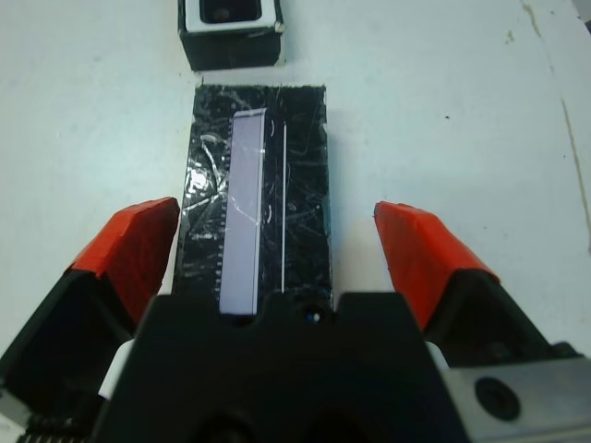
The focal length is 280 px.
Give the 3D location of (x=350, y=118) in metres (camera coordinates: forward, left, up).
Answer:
(0.138, -0.035, 0.057)

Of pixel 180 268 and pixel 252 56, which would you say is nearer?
pixel 180 268

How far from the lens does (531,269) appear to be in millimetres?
122

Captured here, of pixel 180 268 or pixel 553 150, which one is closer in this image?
pixel 180 268

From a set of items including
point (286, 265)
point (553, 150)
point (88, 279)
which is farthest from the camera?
point (553, 150)

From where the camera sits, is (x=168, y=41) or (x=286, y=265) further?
(x=168, y=41)

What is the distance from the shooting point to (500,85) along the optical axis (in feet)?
0.466

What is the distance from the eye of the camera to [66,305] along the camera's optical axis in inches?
2.57

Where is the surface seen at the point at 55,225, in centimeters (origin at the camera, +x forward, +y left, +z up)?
(12.7, 10.3, 0.3)

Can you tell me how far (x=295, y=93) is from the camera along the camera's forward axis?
11.2 centimetres

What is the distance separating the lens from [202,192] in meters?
0.104

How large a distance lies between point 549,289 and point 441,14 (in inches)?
6.04

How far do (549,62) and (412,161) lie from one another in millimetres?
105

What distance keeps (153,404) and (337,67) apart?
0.522ft

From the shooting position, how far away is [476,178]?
131 mm

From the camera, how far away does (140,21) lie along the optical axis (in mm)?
151

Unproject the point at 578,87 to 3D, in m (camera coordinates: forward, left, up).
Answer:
(0.143, -0.163, 0.079)

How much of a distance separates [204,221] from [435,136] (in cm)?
11.8

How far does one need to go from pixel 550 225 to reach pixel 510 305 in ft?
0.324

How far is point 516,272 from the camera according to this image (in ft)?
0.399

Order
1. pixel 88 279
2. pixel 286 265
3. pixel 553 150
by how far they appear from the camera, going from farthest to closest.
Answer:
1. pixel 553 150
2. pixel 286 265
3. pixel 88 279

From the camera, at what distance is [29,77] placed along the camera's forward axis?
0.144 metres

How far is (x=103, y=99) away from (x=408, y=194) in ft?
0.519
